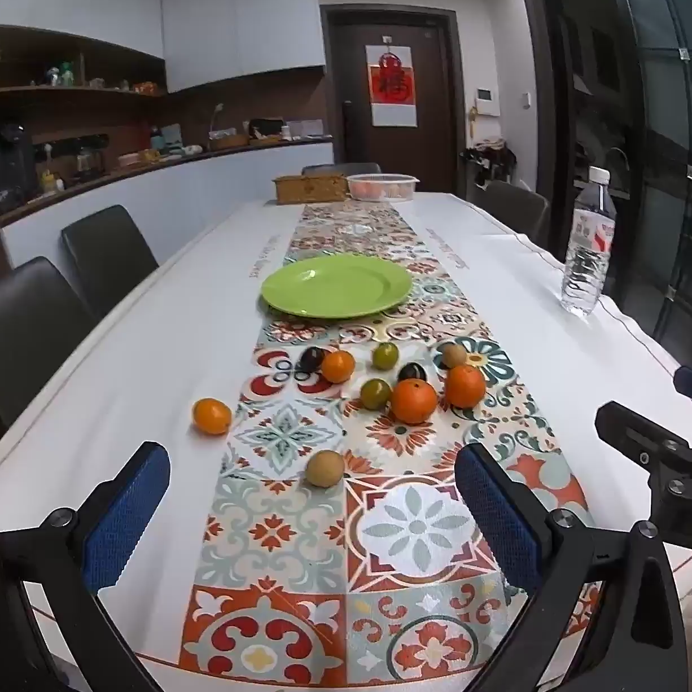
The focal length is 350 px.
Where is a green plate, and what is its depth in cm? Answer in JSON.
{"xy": [342, 285], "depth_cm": 52.2}
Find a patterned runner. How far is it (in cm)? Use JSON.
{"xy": [373, 578], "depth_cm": 17.8}
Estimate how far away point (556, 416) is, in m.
0.264
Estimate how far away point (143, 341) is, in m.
0.449
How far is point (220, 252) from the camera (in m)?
0.756
